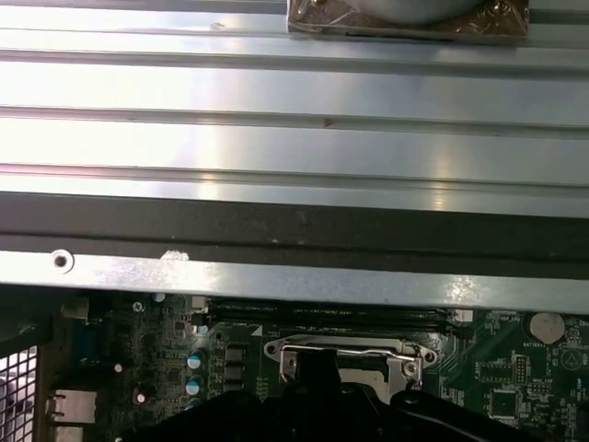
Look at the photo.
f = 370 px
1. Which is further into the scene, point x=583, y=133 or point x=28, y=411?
point x=583, y=133
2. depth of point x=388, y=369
around 0.210 m
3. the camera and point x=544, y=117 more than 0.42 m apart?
no
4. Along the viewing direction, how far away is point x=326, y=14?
around 0.241 m
